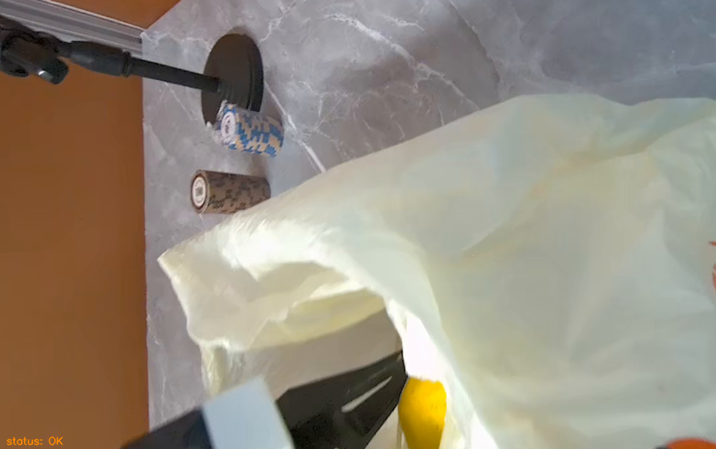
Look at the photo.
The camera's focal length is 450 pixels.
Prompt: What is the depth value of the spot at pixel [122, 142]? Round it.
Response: 0.77 m or so.

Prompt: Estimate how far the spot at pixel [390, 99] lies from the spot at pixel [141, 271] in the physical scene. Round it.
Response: I'd say 0.56 m.

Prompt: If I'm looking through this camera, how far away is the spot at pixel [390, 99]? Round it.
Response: Depth: 0.37 m.

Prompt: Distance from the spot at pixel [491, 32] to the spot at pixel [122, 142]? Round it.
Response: It comes to 0.65 m.

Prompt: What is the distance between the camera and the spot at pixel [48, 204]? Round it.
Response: Estimated at 0.71 m.

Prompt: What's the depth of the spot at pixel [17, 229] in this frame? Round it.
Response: Looks like 0.69 m.

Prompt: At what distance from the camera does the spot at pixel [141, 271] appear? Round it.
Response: The camera is 0.77 m from the spot at pixel [141, 271].

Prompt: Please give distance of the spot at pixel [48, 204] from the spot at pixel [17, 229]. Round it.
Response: Around 0.05 m, point to point.

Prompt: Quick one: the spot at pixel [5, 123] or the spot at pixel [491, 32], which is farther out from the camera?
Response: The more distant is the spot at pixel [5, 123].

